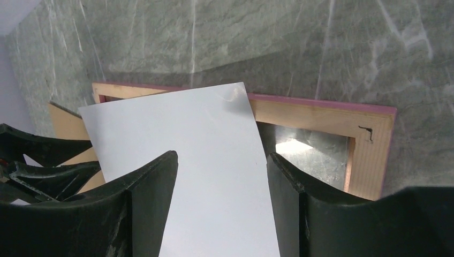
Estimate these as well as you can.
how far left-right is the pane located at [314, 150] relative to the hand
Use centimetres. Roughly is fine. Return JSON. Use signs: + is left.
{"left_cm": -6}

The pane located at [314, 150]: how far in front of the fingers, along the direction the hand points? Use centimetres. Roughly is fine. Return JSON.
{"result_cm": 1}

